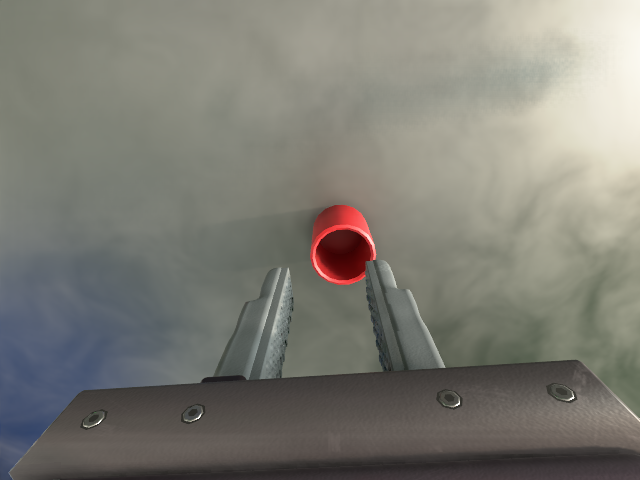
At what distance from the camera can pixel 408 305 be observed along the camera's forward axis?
4.66 inches

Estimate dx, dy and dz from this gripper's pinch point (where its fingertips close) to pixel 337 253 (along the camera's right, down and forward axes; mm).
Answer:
(9, -10, 87)

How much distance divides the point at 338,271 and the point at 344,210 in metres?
0.041

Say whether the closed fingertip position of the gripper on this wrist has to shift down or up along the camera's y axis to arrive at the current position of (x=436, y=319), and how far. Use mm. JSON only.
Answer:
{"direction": "down", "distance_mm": 44}

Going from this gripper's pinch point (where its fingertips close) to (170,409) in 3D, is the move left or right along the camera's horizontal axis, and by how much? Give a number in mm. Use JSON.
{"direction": "left", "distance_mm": 35}

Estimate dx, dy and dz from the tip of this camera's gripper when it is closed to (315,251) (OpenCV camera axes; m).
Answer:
(-0.007, -0.013, 0.041)

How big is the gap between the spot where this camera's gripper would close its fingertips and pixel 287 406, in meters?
0.097

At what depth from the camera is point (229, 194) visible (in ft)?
0.782

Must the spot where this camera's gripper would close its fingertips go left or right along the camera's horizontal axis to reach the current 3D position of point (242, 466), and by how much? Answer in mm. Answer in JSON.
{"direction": "left", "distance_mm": 17}

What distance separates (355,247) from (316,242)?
0.180ft

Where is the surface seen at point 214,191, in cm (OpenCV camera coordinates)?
(-7.4, -3.4, 23.8)

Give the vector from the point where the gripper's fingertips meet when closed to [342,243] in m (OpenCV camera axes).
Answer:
(0.012, -0.018, 0.084)

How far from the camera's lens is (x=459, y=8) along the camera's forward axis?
19.7cm

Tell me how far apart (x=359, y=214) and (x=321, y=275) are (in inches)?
2.12

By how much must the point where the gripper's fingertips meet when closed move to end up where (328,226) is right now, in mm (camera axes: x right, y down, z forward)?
(1, -28, 39)

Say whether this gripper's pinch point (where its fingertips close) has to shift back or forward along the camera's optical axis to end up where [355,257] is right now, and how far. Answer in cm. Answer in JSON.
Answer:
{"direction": "forward", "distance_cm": 7.2}

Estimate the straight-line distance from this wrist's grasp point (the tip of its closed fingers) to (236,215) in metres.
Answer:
0.110

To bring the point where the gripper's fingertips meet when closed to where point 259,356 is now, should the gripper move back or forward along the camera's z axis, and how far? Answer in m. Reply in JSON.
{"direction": "back", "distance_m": 0.061}

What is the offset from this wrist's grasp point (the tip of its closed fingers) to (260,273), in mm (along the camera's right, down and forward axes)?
(-50, 5, 98)

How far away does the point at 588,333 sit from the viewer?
0.900 feet
